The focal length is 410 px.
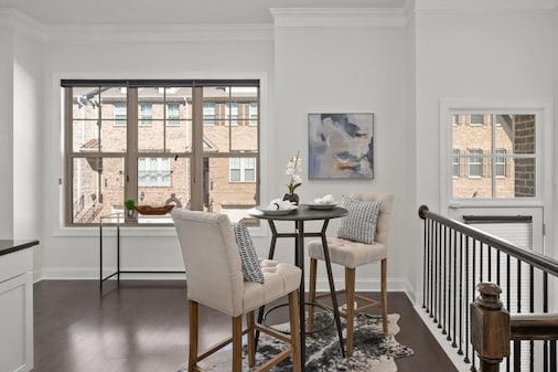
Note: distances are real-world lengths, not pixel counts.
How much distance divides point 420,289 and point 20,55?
15.8 ft

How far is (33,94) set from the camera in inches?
187

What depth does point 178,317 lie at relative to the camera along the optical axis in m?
3.70

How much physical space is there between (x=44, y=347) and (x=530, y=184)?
437 centimetres

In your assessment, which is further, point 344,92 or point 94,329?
point 344,92

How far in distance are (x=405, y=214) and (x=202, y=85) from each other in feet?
8.97

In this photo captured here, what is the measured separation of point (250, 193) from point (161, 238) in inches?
45.6

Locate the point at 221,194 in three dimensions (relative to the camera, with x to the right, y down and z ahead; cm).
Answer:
(-69, 10, 497)

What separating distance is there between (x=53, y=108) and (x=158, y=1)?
188 cm

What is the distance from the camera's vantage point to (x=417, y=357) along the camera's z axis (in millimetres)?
2821

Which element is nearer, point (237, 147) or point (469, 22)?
point (469, 22)

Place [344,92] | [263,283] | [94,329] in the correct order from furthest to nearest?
[344,92] → [94,329] → [263,283]

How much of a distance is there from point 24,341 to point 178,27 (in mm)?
3535

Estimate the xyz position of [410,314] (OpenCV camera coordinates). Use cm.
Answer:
(118, 114, 365)

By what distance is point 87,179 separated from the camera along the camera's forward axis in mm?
5070

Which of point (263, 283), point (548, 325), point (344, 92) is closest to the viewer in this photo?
point (548, 325)

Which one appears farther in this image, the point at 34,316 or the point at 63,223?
the point at 63,223

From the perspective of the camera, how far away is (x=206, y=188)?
498cm

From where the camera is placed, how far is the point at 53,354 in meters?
3.03

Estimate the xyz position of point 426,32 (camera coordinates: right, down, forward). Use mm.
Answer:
(1405, -1463, 3816)

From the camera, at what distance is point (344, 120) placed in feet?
14.2

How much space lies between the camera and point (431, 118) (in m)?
3.84

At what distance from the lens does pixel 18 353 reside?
7.99ft
